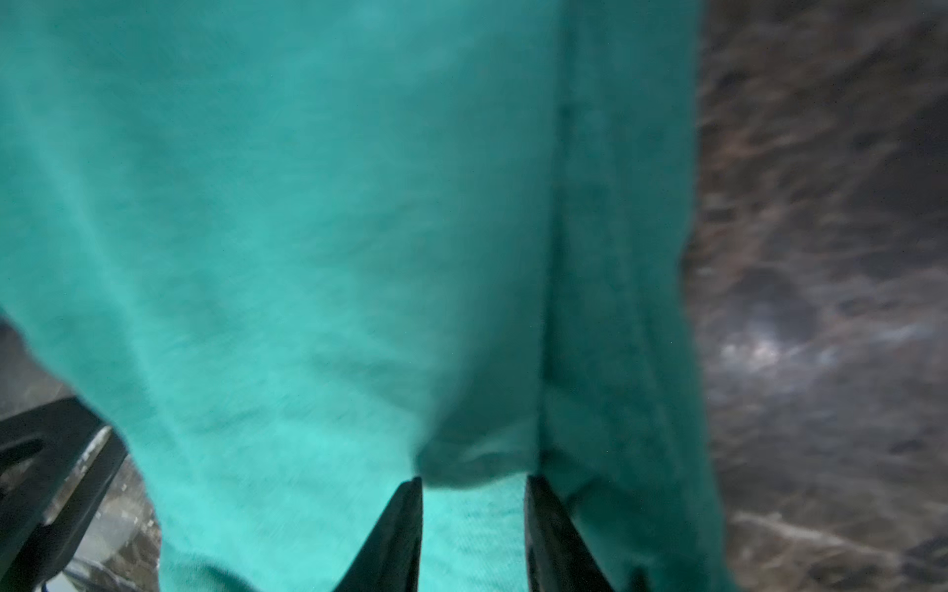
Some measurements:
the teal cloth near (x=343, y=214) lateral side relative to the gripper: left
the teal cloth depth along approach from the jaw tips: 1.1 centimetres
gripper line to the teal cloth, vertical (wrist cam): 7.1 centimetres up
